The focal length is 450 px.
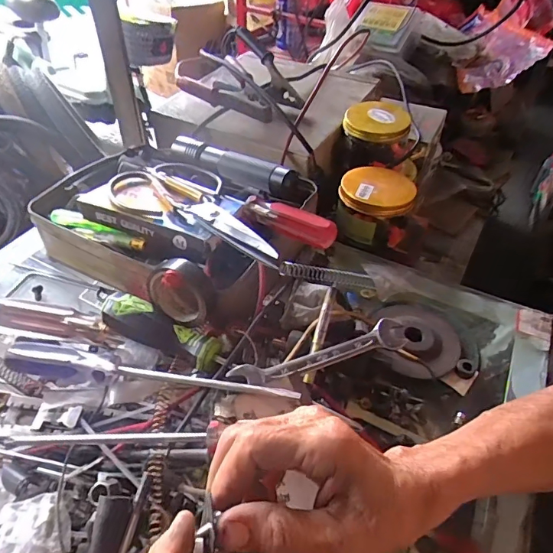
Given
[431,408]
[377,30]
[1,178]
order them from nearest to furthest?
[431,408], [377,30], [1,178]

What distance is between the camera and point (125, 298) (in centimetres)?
36.8

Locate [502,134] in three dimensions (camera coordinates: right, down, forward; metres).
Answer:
(0.510, -0.319, 1.000)

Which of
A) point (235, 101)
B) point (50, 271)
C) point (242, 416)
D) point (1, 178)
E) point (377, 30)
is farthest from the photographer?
point (1, 178)

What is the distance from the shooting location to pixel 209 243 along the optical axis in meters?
0.39

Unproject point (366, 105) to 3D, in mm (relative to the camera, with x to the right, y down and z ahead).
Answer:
(117, -220, 576)

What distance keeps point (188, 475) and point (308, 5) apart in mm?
1342

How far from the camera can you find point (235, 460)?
0.21 meters

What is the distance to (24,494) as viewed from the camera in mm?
298

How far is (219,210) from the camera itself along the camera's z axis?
1.310 feet

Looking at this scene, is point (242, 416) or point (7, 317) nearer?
point (242, 416)

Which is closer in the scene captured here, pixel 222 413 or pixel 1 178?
pixel 222 413

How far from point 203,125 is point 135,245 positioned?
0.736ft

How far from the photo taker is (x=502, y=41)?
950mm

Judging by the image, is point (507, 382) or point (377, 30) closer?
point (507, 382)

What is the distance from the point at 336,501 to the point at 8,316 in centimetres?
31.1

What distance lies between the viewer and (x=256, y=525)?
19.7 cm

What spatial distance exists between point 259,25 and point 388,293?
1.06 metres

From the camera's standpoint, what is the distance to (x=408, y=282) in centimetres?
46.8

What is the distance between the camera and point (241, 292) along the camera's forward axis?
387mm

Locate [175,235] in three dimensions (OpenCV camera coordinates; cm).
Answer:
(-8.8, -3.6, 39.3)

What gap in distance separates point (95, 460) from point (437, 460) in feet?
0.75

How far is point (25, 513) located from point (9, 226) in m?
2.13
